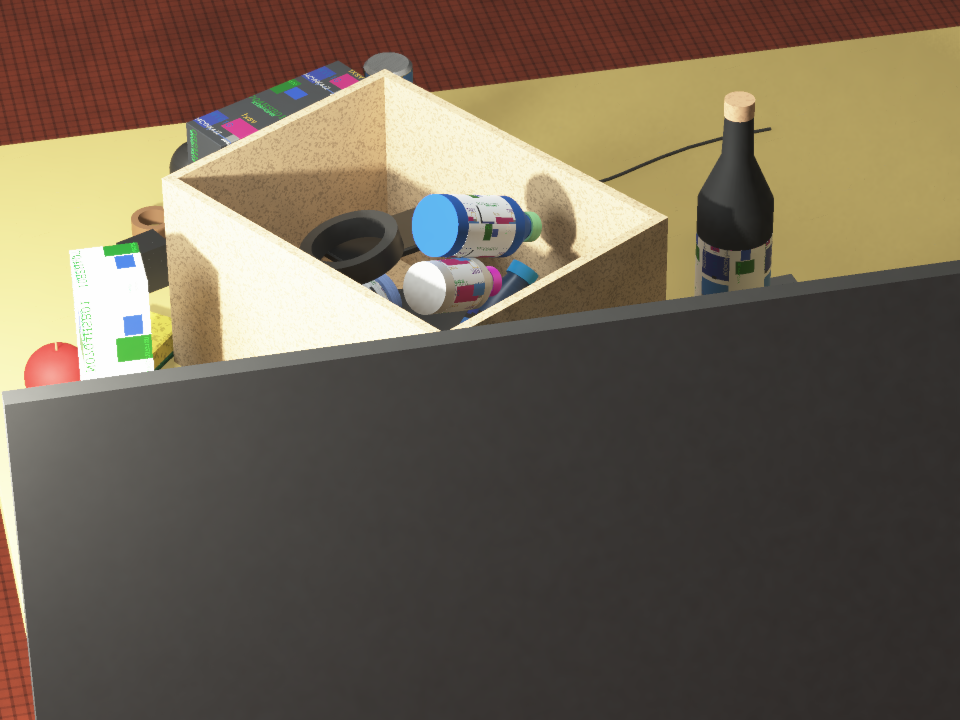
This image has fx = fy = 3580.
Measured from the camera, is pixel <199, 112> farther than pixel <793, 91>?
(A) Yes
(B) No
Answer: A
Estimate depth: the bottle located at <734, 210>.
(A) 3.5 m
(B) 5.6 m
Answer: A
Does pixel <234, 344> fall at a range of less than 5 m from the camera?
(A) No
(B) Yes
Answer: B
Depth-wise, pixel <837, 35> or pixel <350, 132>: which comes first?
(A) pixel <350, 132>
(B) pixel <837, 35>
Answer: A
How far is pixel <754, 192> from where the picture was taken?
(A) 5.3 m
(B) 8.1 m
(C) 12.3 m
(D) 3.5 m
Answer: D
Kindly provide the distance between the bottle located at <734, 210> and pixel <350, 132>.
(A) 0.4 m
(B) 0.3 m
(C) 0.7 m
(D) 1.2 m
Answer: A
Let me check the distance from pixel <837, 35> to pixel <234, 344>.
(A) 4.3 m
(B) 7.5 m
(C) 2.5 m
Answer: C
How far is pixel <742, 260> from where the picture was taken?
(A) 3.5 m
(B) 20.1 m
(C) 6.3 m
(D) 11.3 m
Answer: A
